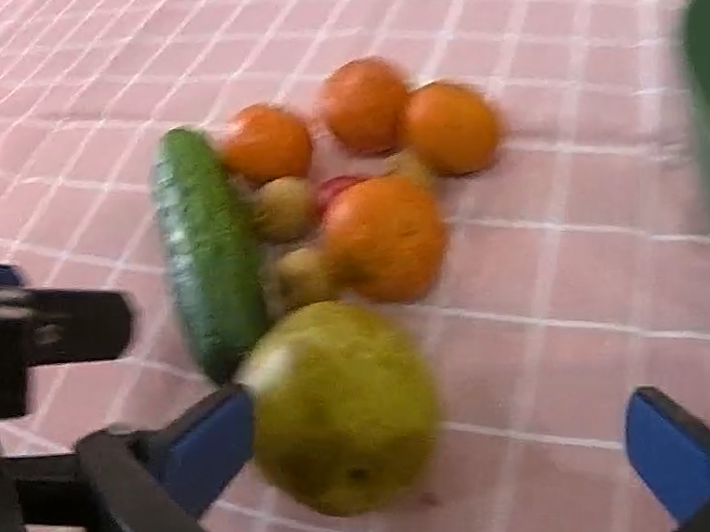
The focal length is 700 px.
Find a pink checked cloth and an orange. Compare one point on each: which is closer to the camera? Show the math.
Pink checked cloth: pixel (10, 130), depth: about 40.1 cm
Orange: pixel (381, 230), depth: about 25.0 cm
Compare the depths: 25.0 < 40.1
Closer to the camera: orange
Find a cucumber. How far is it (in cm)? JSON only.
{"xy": [211, 252], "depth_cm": 25.6}
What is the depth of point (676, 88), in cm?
33.7
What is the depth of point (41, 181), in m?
0.358
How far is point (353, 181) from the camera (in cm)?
28.9
